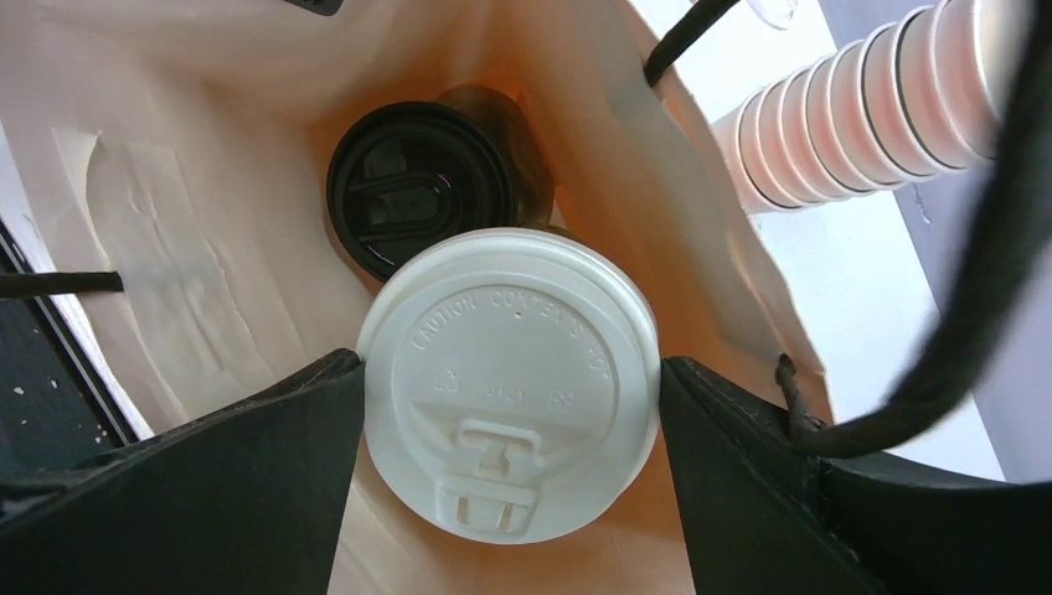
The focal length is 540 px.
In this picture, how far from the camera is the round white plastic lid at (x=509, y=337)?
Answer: 13.4 centimetres.
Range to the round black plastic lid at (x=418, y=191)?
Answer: 22.5 centimetres.
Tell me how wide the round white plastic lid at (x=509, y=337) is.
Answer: 7.5 centimetres.
